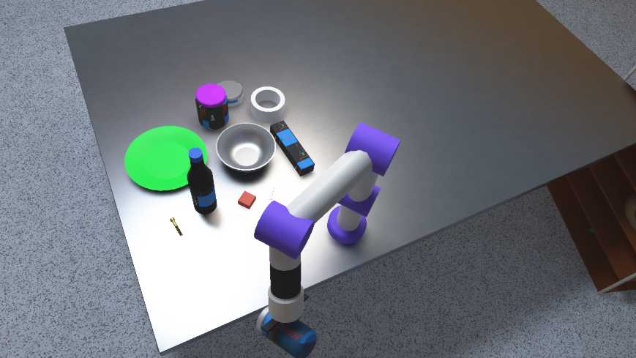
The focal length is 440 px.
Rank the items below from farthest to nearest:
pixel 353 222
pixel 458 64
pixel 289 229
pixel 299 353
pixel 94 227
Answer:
pixel 94 227 > pixel 458 64 > pixel 353 222 > pixel 299 353 > pixel 289 229

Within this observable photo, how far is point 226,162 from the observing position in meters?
1.225

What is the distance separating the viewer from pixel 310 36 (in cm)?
158.1

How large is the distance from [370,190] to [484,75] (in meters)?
0.865

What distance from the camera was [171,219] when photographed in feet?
3.686

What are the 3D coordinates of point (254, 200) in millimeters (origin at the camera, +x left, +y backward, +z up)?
(171, -1186, -59)

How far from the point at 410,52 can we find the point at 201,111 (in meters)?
0.796

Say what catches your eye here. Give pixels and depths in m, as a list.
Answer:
- jar (290, 336): 0.879 m
- box (292, 148): 1.259 m
- bowl (246, 147): 1.282 m

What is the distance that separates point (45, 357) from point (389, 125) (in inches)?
54.84

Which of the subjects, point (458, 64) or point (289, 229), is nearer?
point (289, 229)

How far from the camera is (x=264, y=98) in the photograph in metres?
1.384

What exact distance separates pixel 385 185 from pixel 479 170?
307mm

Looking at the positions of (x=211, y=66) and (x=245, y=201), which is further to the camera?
(x=211, y=66)

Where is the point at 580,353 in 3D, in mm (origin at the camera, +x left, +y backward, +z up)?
(-1016, -1724, -678)

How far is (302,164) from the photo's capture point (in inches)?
48.55

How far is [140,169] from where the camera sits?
1.196 meters

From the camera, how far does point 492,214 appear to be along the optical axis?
202.8cm

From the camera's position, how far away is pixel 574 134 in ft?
4.813
